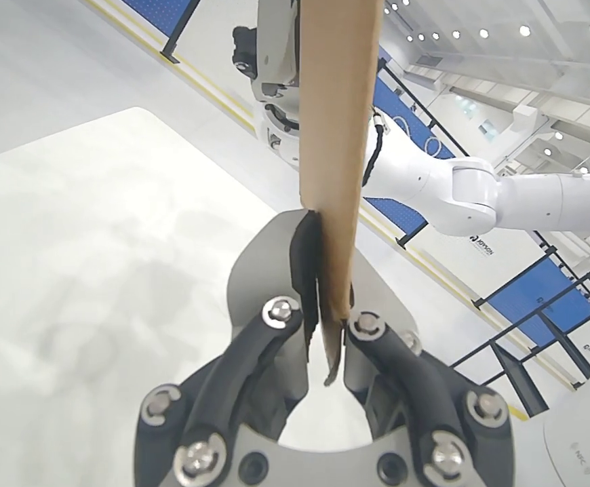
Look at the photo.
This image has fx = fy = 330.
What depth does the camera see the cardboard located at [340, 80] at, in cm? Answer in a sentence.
It's roughly 8.0 cm from the lens.
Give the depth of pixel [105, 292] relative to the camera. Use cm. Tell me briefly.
33.5 cm or so.
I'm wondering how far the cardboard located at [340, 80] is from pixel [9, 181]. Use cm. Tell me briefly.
About 40.3 cm, straight-line.
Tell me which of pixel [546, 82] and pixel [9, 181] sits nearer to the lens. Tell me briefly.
Pixel [9, 181], I think.
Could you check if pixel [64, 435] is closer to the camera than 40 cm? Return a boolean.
true
